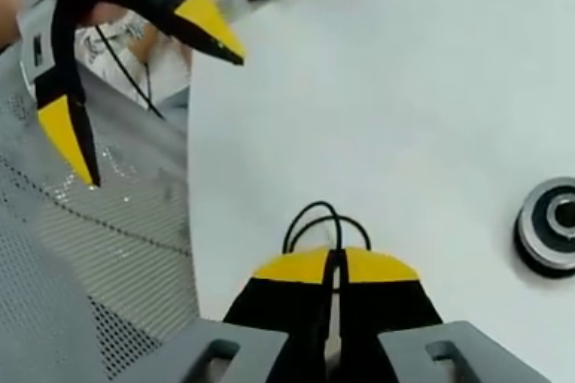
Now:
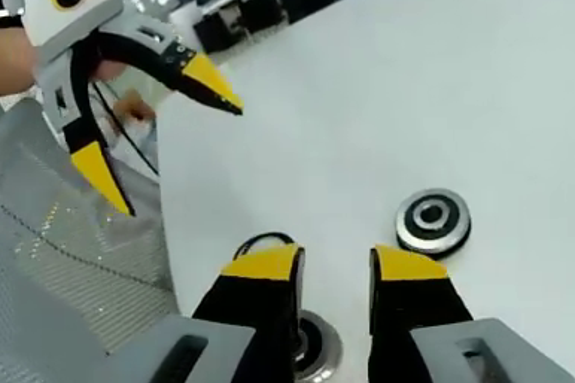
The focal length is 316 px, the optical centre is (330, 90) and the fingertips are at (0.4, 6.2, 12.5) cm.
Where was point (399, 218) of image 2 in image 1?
[526, 214]
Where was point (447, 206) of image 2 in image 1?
out of view
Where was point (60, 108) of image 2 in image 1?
[36, 56]
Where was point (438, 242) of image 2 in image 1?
[572, 256]
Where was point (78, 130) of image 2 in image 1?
[50, 81]
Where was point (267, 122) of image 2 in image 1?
[304, 77]
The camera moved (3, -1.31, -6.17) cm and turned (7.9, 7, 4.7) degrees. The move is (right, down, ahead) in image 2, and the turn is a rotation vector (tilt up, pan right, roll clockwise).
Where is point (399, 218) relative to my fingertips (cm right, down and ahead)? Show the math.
Match in image 1: (526, 214)
Lens distortion: too large to triangulate
Depth: about 16.2 cm
Right of the camera: about 3.8 cm
Down from the camera: about 7.0 cm
From the fingertips = (right, down, depth) - fingertips = (3.8, 7.0, 16.2) - (0.4, 6.2, 12.5) = (3.4, 0.8, 3.7) cm
Is that point where the fingertips would close? no
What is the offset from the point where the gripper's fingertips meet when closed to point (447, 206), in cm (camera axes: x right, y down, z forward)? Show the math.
Match in image 1: out of view, so can't triangulate
Depth: about 15.6 cm
Right of the camera: about 6.4 cm
Down from the camera: about 6.3 cm
From the fingertips = (right, down, depth) - fingertips = (6.4, 6.3, 15.6) - (0.4, 6.2, 12.5) = (6.0, 0.1, 3.1) cm
Is that point where the fingertips would close? no
